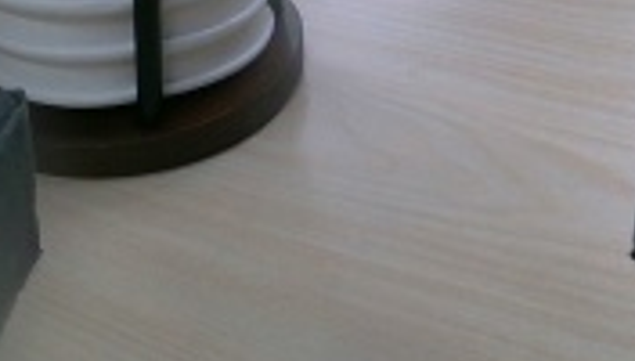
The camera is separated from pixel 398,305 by 17.2 cm.
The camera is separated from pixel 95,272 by 18.0 cm.
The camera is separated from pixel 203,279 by 17.8 cm.
